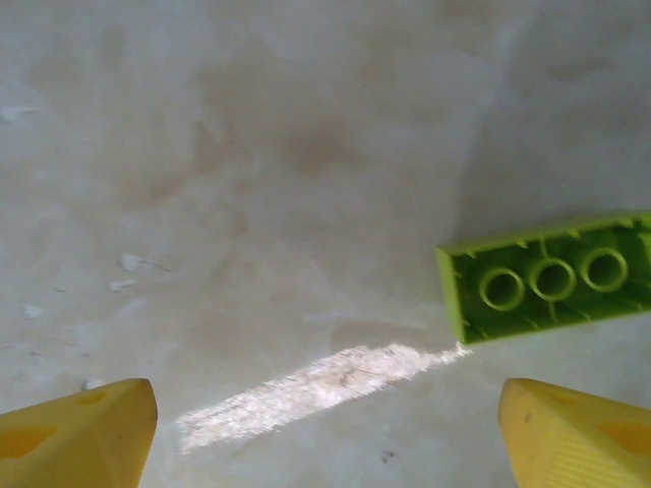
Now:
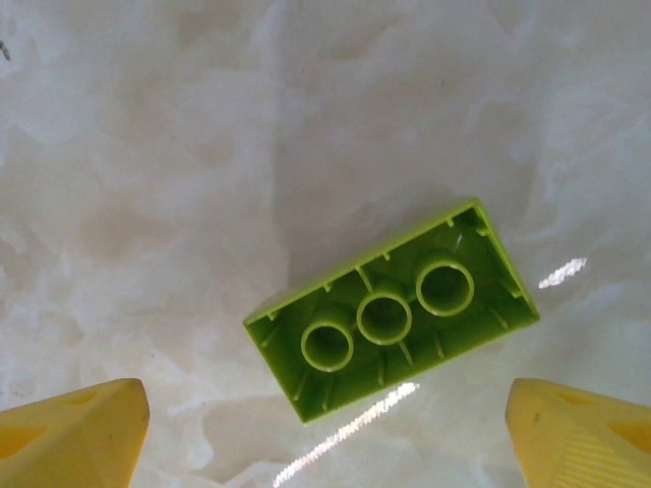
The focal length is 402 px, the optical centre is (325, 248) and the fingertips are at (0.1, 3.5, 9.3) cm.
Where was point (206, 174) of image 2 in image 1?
[416, 129]
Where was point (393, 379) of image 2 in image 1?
[544, 327]
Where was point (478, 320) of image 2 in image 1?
[617, 300]
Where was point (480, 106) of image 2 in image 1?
[647, 147]
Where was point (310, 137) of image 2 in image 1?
[512, 129]
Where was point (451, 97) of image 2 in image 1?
[627, 134]
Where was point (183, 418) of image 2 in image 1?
[316, 326]
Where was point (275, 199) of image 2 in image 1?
[466, 168]
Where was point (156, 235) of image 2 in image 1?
[354, 164]
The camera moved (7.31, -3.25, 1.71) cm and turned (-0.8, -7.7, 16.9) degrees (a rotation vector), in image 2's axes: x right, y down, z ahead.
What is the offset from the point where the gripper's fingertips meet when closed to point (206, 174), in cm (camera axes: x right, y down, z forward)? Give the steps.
In image 1: (416, 129)
Lens distortion: small
Corrected for the turn = (416, 129) rotated by (0.8, 7.7, -16.9) degrees = (433, 88)
Shift in x = 433 - 206 = 227 px
Pixels from centre = 433 - 325 = 108 px
Depth = (focal length * move right - pixels from centre * move ahead) / shift = (402 * 7.31 - 108 * 1.71) / 227 = (2938.62 - 184.68) / 227 = 2753.94 / 227 = 12.1 cm
Right of the camera = (x - centre x) * depth / focal length = (206 - 325) * 12.1 / 402 = -3.6 cm
Down from the camera = (y - centre y) * depth / focal length = (174 - 248) * 12.1 / 402 = -2.2 cm
Offset = (right, down, depth) - fingertips = (-3.6, -2.2, 12.1) - (0.1, 3.5, 9.3) = (-3.7, -5.7, 2.8) cm
Between the fingers? no
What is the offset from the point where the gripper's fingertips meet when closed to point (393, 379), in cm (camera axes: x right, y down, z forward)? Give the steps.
In image 1: (544, 327)
Lens distortion: small
Corrected for the turn = (544, 327) rotated by (0.8, 7.7, -16.9) degrees = (634, 247)
Shift in x = 634 - 393 = 241 px
Pixels from centre = 634 - 325 = 309 px
Depth = (focal length * move right - pixels from centre * move ahead) / shift = (402 * 7.31 - 309 * 1.71) / 241 = (2938.62 - 528.39) / 241 = 2410.23 / 241 = 10.0 cm
Right of the camera = (x - centre x) * depth / focal length = (393 - 325) * 10.0 / 402 = 1.7 cm
Down from the camera = (y - centre y) * depth / focal length = (379 - 248) * 10.0 / 402 = 3.3 cm
Offset = (right, down, depth) - fingertips = (1.7, 3.3, 10.0) - (0.1, 3.5, 9.3) = (1.6, -0.2, 0.7) cm
Between the fingers? maybe
